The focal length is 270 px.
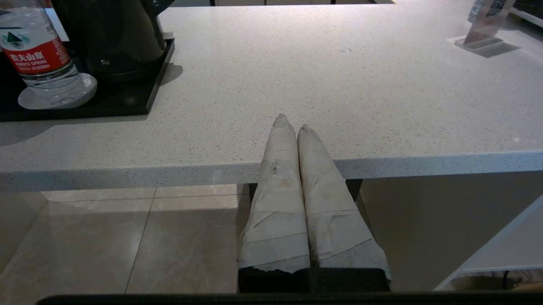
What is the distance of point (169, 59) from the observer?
501mm

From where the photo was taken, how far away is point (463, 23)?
0.598 meters

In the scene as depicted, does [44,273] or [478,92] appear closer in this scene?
[478,92]

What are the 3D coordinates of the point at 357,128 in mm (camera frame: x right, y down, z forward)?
(110, -32, 349)

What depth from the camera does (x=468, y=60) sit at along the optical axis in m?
0.476

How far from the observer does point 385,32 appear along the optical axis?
1.869 ft

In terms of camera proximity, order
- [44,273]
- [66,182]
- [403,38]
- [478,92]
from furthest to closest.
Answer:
[44,273] > [403,38] > [478,92] > [66,182]

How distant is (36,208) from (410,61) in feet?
5.223

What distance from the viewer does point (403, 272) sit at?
2.878 feet

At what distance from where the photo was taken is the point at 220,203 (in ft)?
4.317

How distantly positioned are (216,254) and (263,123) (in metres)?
0.930

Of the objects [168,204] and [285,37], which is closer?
[285,37]

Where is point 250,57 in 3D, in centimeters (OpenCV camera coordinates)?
(-4.1, -17.6, 50.0)

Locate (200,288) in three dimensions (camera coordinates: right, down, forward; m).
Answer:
(-0.276, 0.522, 1.050)

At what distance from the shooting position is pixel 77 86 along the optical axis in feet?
1.262

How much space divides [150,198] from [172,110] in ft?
3.540

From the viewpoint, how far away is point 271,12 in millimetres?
670

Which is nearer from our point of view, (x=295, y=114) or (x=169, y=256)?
(x=295, y=114)

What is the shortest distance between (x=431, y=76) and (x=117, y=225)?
1.321 m

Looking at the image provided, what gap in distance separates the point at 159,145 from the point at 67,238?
46.93 inches

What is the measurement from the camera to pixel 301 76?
17.64 inches

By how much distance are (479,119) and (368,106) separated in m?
0.145

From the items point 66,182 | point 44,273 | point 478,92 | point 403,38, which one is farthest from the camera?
point 44,273
